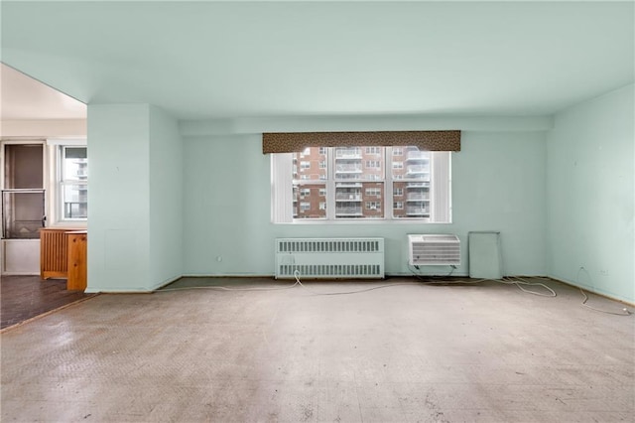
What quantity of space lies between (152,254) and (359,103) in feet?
11.2

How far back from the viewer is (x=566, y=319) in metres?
3.22

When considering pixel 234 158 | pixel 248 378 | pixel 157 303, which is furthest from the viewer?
pixel 234 158

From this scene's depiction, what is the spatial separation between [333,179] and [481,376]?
3.69 metres

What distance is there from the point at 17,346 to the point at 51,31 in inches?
98.0

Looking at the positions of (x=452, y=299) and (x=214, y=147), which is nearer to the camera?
(x=452, y=299)

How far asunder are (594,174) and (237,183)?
16.3ft

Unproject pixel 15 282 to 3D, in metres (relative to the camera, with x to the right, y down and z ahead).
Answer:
(-4.63, 1.09, 4.97)

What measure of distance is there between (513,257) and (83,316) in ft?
19.0

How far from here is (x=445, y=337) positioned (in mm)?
2797

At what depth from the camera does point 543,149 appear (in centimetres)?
508

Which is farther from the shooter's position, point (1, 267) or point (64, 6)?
point (1, 267)

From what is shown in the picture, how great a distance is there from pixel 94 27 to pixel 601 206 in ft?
18.5

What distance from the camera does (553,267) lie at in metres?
4.94

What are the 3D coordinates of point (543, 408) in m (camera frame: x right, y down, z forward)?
(1.26, 1.10, 1.80)

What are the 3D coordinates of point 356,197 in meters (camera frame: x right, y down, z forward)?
(0.65, -0.24, 5.38)

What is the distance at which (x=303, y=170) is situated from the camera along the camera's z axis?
538 centimetres

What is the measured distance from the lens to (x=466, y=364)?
2.29 metres

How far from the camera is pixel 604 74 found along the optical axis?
3359mm

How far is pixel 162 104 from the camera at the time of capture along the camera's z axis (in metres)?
4.32

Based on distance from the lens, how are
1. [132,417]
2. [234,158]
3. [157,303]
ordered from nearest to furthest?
[132,417], [157,303], [234,158]

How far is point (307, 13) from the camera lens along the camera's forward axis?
2.23 m

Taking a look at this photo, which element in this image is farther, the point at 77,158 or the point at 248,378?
the point at 77,158
